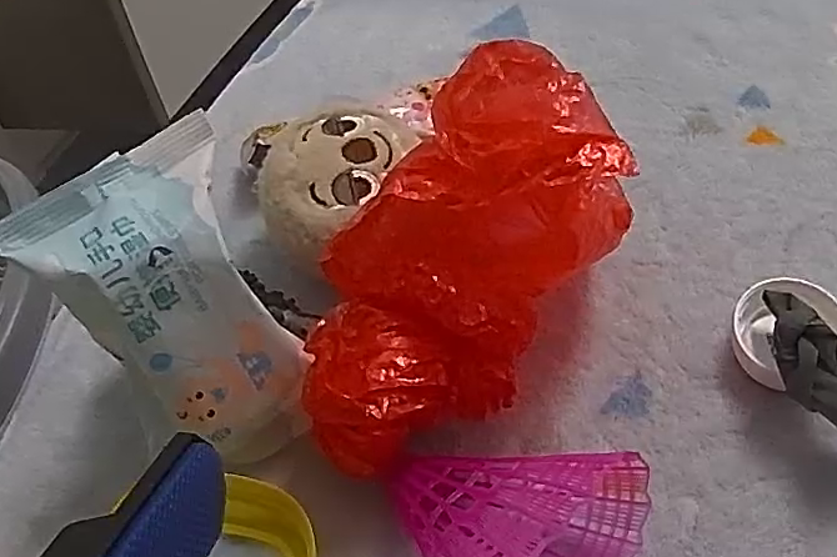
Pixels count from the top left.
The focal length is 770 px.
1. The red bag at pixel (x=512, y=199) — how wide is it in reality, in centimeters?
5.9cm
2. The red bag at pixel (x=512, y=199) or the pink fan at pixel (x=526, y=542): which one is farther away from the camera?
The red bag
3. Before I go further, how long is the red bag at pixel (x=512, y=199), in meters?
0.123m
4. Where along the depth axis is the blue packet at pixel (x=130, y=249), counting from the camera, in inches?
7.4in
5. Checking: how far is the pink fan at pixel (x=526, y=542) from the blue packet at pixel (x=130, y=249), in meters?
0.128m
